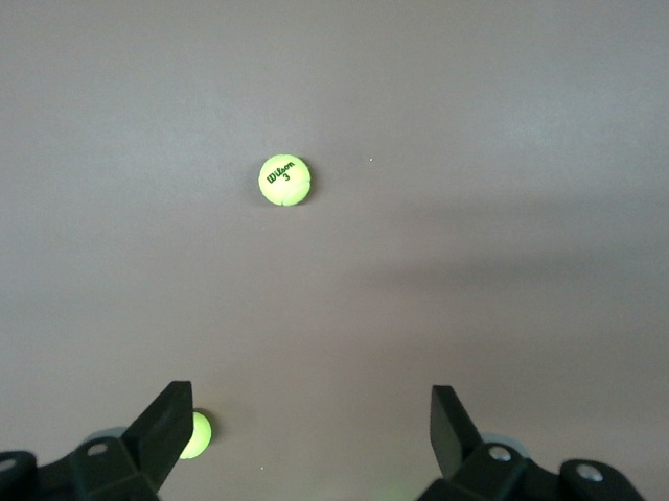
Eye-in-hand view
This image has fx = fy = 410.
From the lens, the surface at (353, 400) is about 25.6 inches away.
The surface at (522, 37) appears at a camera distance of 21.4 inches.
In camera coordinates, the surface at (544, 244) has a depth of 23.6 inches.
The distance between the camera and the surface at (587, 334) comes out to 24.7 inches.
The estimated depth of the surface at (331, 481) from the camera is 26.8 inches.
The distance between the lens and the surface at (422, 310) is 24.4 inches.
